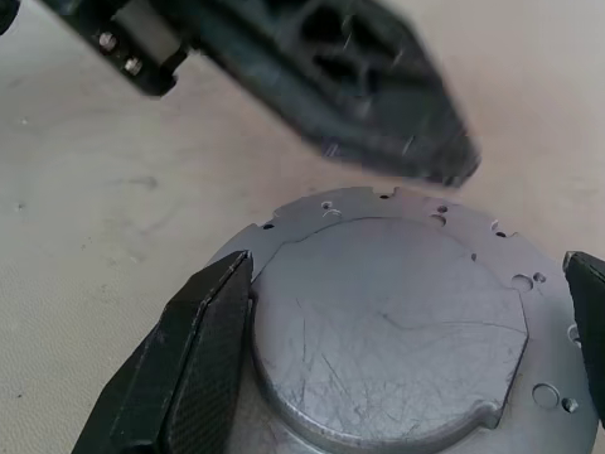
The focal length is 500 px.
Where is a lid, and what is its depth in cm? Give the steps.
Position in the image: (386, 329)
Opposite edges: (252, 343), (580, 343)
Size in pixels = 580 - 252 = 328 px
Actual size ≈ 6.2 cm
Distance = focal length · actual size / size in pixels = 500 · 6.2 / 328 = 9.5 cm
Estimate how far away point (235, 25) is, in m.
0.093
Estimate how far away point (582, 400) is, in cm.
8.6
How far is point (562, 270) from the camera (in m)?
0.105
